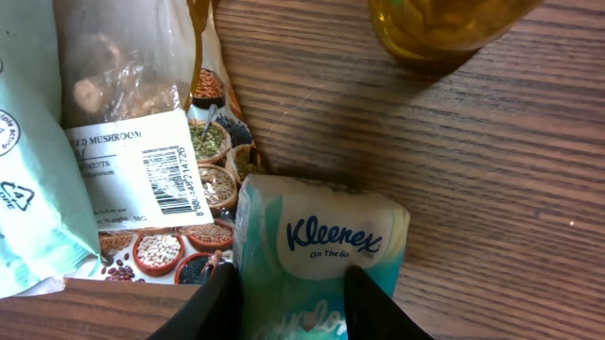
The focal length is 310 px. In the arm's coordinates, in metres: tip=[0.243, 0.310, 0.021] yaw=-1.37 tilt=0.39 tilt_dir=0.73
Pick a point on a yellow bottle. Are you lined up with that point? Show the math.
Yellow bottle: pixel (457, 26)
Spot straight below the gripper: (299, 281)
Offset right in the image ≈ 0.041 m
Offset up in the image ≈ 0.072 m
Image right, in the arm's axes = (cos(yaw), sin(yaw)) = (cos(-1.37), sin(-1.37)) = (0.199, -0.980)
Image up, in the arm's axes = (-sin(yaw), cos(yaw)) = (0.980, 0.199)
Move = offset right × image right + offset up × image up = 0.041 × (0.199, -0.980) + 0.072 × (0.980, 0.199) = (0.079, -0.026) m
Target = tip + move = (0.243, 0.310) + (0.079, -0.026) = (0.322, 0.284) m
Length of the move = √(0.079² + (-0.026)²) = 0.083 m
Lined up (within 0.02 m)? 0.083 ≥ 0.02, so no
